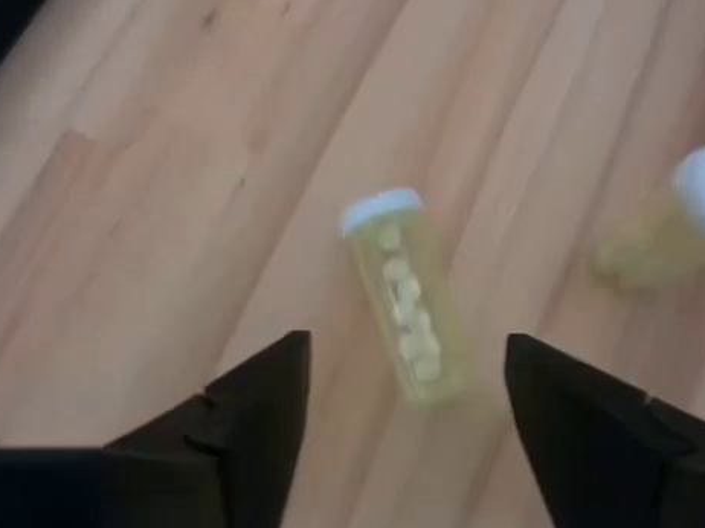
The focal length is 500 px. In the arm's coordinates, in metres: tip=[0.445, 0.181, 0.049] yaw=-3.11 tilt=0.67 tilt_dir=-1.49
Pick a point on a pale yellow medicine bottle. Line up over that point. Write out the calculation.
Pale yellow medicine bottle: at (409, 307)
Going straight down, the gripper lands at: (411, 384)
Error right in the image ≈ 0.000 m
Error up in the image ≈ 0.024 m
Image right, in the arm's axes = (cos(yaw), sin(yaw)) = (cos(-3.11), sin(-3.11)) = (-1.000, -0.032)
Image up, in the arm's axes = (-sin(yaw), cos(yaw)) = (0.032, -1.000)
Move = error right * image right + error up * image up = 0.000 * (-1.000, -0.032) + 0.024 * (0.032, -1.000) = (0.001, -0.024) m
Goal = tip + move = (0.445, 0.181) + (0.001, -0.024) = (0.446, 0.157) m
Distance to move = sqrt(0.001^2 + (-0.024)^2) = 0.024 m
Lined up already (within 0.02 m)? 0.024 >= 0.02, so no
